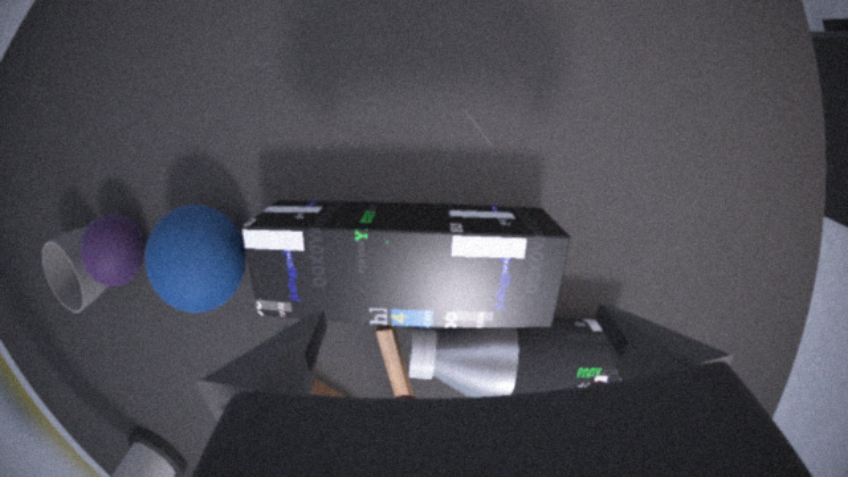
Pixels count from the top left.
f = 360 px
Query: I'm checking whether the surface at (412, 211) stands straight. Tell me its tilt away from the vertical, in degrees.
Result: 0
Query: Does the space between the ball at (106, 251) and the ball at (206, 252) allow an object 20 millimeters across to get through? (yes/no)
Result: yes
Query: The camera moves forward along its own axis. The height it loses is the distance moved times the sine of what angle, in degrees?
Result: 69
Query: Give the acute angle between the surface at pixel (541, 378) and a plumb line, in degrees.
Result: 72
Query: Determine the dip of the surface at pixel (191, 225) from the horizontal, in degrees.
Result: 66
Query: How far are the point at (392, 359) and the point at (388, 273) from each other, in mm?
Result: 87
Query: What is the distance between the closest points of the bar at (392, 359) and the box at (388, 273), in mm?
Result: 27
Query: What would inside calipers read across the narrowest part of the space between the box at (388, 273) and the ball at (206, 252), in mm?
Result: 15
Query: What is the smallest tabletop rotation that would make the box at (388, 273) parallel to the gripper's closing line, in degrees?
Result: 2
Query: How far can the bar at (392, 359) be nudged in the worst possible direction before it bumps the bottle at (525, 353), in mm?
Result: 9
